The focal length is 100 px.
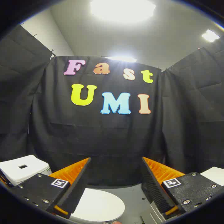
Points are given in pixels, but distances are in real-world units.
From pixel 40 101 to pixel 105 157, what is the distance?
1.140 m

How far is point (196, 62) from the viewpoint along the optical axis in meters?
0.790

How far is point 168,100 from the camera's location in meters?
1.235

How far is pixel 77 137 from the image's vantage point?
1.124 m

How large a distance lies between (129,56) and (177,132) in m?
3.074

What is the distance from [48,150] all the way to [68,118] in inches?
21.13

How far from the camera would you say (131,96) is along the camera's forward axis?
1.380 m

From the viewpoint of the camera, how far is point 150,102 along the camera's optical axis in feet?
4.521

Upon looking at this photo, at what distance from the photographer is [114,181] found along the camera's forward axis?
3.386 feet

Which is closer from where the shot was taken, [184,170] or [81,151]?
[184,170]

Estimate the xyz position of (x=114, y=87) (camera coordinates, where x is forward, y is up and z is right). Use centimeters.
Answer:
(138.6, 38.5, 3.8)

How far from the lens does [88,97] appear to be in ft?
4.209

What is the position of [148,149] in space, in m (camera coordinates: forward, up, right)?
(1.205, -0.569, 0.479)

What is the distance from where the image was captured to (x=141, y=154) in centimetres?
117.7

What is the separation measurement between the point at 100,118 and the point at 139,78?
3.060ft

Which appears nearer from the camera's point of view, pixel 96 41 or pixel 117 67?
pixel 117 67

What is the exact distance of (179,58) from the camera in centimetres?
234.5

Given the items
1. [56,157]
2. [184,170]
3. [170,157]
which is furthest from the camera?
[56,157]

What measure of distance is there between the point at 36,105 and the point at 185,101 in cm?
180.8

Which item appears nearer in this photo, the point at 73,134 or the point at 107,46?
the point at 73,134

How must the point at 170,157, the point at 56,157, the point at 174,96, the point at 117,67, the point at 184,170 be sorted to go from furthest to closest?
1. the point at 117,67
2. the point at 174,96
3. the point at 56,157
4. the point at 170,157
5. the point at 184,170

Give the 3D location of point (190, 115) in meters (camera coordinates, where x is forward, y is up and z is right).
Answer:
(0.845, -0.030, 0.817)

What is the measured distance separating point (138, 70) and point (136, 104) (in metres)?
0.717
